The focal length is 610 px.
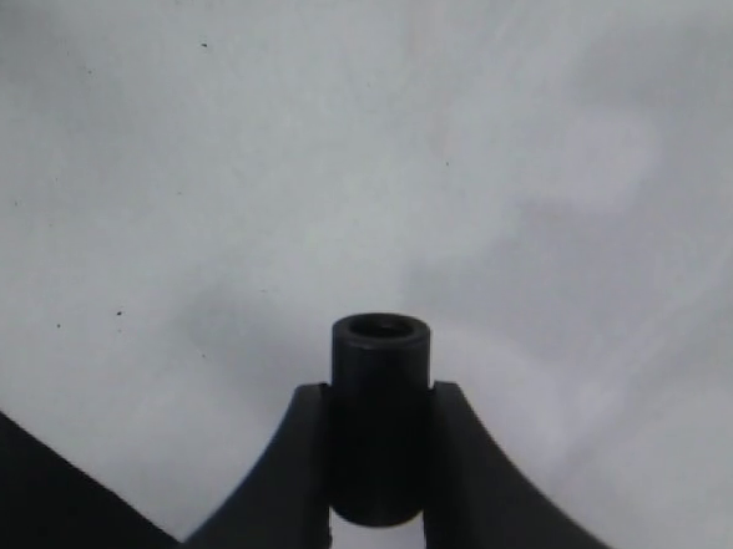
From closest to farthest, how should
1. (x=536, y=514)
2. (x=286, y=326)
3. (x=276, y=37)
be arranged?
(x=536, y=514) → (x=276, y=37) → (x=286, y=326)

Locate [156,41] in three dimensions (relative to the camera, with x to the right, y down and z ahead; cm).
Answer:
(-7.5, -8.4, 21.7)

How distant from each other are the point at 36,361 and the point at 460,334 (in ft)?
0.537

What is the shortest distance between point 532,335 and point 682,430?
0.242 feet

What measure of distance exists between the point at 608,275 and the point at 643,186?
0.119ft

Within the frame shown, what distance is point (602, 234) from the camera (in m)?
0.233

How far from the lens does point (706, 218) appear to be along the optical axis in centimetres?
23.2

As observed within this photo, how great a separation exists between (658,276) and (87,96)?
224 mm

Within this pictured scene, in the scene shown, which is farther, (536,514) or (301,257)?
(301,257)

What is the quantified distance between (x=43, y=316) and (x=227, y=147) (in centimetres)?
9.6

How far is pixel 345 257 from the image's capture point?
0.768ft

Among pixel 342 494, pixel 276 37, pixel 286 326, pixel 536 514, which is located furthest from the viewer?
pixel 286 326

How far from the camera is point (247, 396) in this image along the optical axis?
0.245 metres

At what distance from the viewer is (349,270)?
0.235 meters

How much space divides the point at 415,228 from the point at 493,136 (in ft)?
0.147

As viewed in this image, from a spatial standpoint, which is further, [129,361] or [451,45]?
[129,361]

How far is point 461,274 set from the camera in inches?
9.28

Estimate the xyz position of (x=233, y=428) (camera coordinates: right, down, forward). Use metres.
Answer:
(-0.053, 0.061, 0.248)

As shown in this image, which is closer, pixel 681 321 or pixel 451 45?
pixel 451 45

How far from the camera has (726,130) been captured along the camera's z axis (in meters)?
0.225

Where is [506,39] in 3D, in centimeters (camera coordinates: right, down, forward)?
(5.1, -8.6, 21.8)

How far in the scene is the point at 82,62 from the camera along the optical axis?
21.9 centimetres

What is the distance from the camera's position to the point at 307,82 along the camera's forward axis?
22.1 cm
